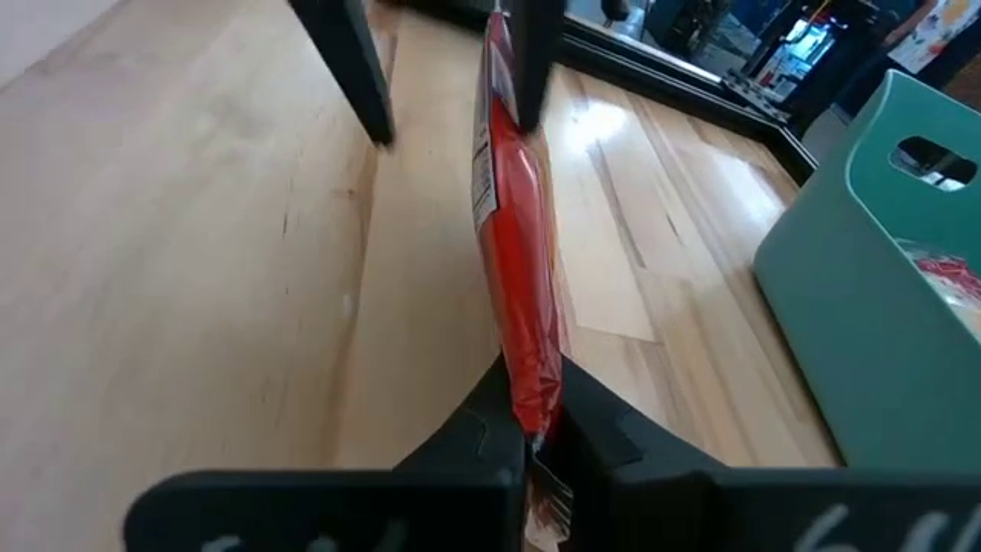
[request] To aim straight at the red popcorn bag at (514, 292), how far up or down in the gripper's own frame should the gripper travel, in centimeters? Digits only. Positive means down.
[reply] -2.1
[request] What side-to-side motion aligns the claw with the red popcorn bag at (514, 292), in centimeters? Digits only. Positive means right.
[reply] -0.6
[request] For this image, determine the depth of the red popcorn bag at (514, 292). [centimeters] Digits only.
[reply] 9.2
